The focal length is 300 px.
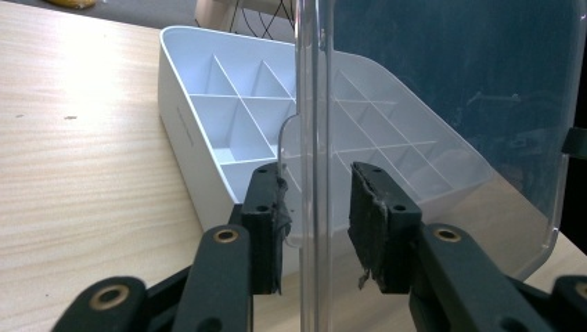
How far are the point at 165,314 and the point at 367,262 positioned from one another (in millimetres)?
53

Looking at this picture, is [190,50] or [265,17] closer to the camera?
[190,50]

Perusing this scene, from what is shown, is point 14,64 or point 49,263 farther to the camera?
point 14,64

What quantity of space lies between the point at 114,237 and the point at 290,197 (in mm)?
165

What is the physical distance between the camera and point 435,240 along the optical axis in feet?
0.217

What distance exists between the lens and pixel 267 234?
7.4cm

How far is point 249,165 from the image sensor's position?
22.4 cm

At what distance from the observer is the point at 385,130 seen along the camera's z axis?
16.2 centimetres

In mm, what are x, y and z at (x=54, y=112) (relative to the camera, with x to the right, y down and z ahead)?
(-206, -46, 256)

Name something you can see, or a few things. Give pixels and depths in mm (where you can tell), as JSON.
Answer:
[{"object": "lid", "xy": [449, 104], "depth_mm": 180}, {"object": "box", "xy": [201, 89]}]

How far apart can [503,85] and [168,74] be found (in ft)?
0.816

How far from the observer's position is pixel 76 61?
31.2 centimetres

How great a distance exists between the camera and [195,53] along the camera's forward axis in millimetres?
303

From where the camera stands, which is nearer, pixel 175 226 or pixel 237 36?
pixel 175 226

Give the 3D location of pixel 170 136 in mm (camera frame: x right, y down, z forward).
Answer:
(-111, -27, 272)

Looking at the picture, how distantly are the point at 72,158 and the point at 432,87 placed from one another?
0.263 meters

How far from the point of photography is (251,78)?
351mm

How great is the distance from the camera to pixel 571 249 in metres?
0.440
